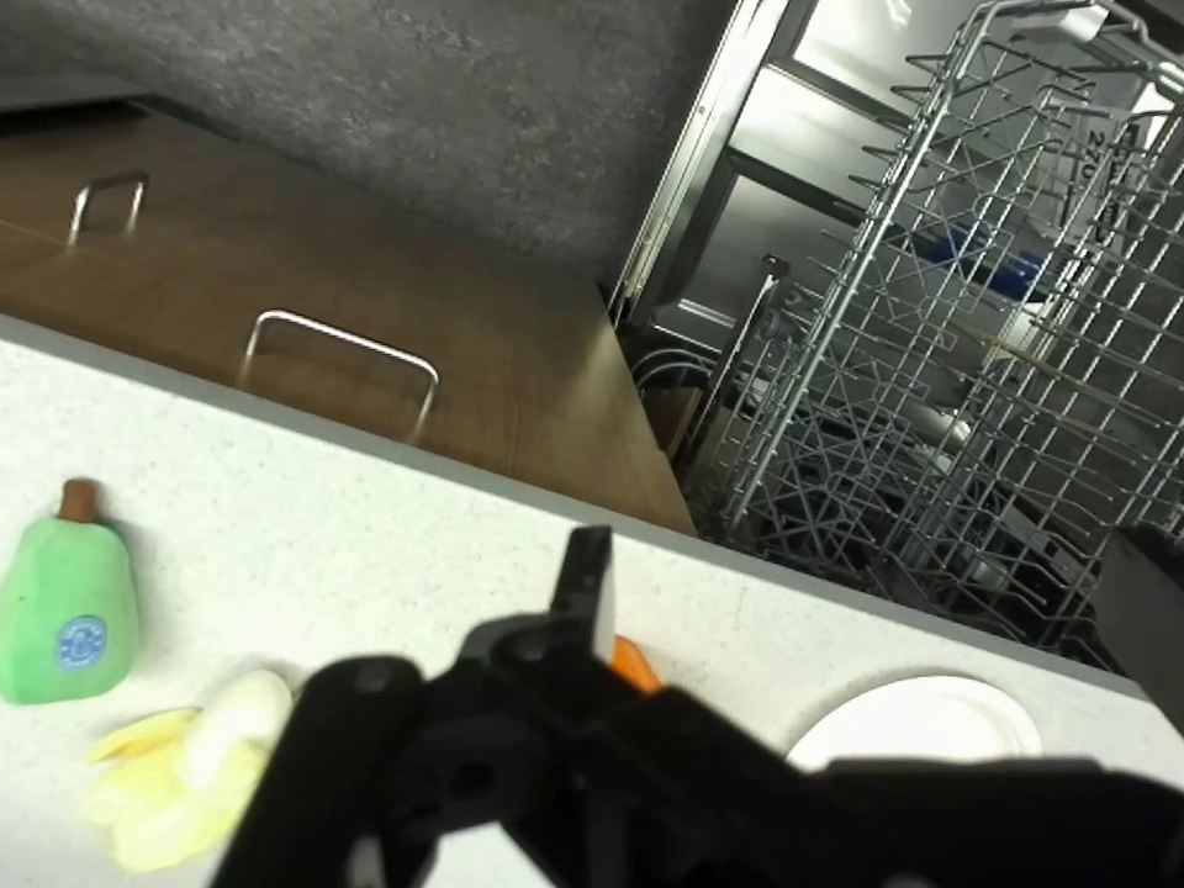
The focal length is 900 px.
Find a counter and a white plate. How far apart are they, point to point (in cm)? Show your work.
Counter: pixel (315, 543), depth ≈ 45.4 cm
White plate: pixel (920, 719), depth ≈ 55.9 cm
Offset across the image ≈ 35.3 cm
Depth offset = 55.9 - 45.4 = 10.5 cm
Straight-line distance = √(offset across the image² + depth offset²) = √(35.3² + 10.5²) = 36.8 cm
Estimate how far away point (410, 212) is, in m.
1.11
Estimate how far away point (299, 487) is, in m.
0.44
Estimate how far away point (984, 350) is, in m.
0.95
